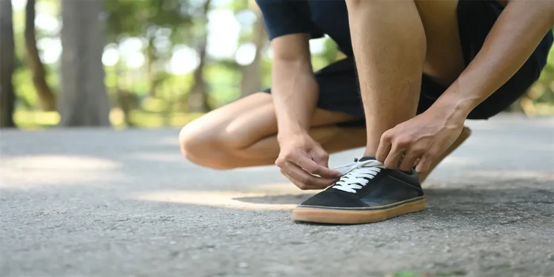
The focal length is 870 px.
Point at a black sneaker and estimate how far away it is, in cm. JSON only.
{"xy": [364, 195], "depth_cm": 173.4}
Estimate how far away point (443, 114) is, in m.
1.72
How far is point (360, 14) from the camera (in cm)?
175.3
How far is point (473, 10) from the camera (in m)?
1.93
